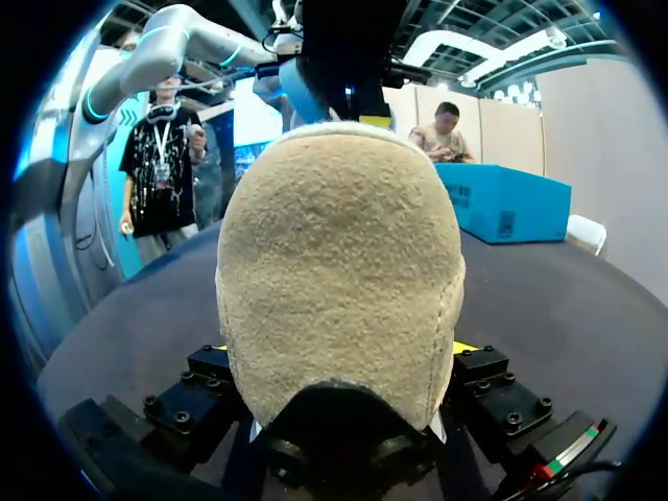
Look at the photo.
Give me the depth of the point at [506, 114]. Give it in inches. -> 60 inches
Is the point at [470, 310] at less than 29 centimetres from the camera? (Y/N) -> Y
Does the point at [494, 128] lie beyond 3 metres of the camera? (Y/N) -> N
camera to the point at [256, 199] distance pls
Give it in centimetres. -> 5 centimetres
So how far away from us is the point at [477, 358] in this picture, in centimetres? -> 7 centimetres
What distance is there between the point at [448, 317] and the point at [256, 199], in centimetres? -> 6 centimetres
